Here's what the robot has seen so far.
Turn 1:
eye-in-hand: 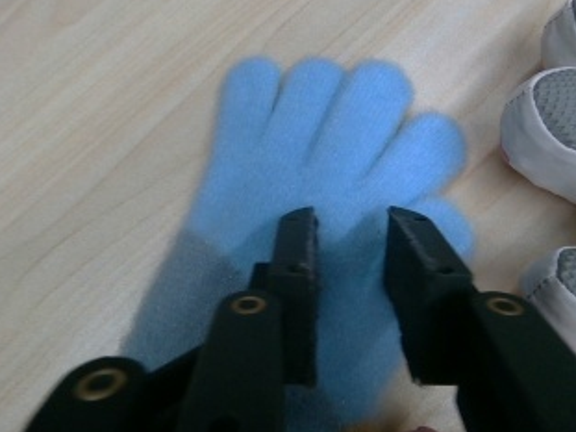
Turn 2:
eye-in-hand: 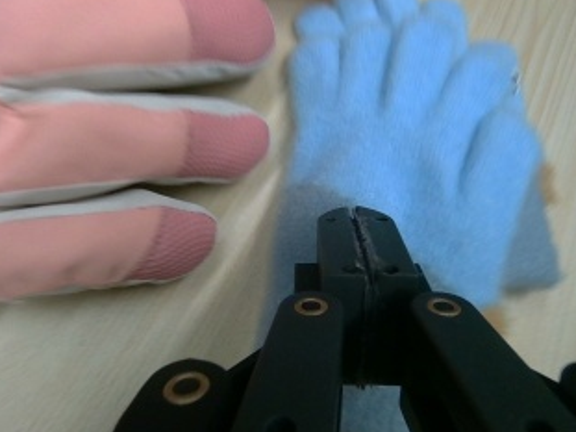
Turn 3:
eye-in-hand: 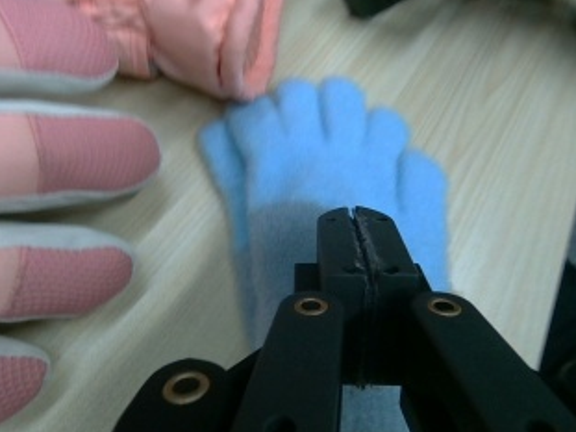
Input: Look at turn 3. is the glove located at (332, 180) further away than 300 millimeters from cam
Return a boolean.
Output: False
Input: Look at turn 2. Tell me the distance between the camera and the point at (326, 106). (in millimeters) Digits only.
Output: 139
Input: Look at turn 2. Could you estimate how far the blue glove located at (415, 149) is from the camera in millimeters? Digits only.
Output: 136
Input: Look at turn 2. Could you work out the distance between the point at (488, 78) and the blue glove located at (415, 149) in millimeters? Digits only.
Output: 52
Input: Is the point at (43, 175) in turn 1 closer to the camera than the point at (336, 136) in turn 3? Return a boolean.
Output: True
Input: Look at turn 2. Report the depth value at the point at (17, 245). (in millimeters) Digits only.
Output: 96
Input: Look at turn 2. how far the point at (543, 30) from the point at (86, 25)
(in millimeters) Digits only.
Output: 191
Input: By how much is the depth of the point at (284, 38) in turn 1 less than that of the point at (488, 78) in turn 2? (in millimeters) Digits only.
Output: 20
